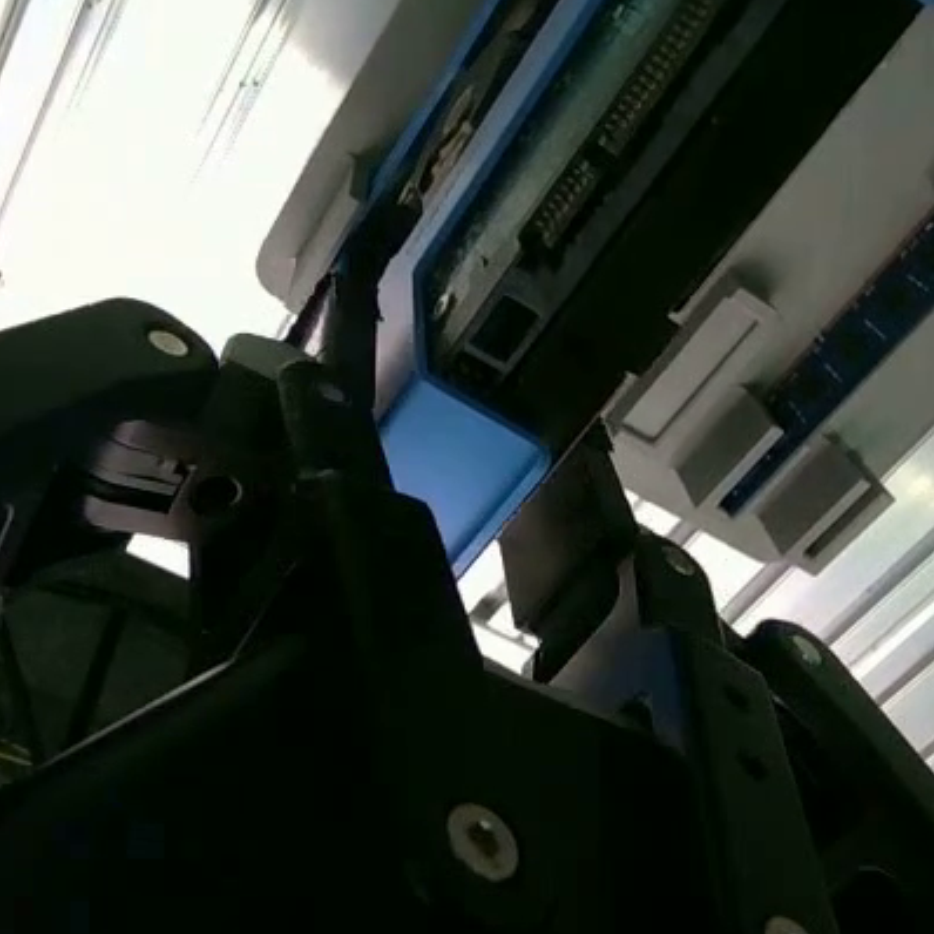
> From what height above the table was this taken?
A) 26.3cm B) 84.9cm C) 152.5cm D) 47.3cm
A
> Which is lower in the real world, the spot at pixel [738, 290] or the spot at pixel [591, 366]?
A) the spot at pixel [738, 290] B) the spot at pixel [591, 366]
A
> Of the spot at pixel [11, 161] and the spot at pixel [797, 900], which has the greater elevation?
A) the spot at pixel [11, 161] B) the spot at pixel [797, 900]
B
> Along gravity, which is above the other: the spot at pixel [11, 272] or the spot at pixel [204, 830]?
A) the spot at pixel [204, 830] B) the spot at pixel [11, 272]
A
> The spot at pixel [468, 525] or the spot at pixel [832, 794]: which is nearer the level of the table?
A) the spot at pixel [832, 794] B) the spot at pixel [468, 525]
B
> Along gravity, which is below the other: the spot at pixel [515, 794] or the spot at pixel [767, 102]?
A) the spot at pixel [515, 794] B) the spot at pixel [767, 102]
B
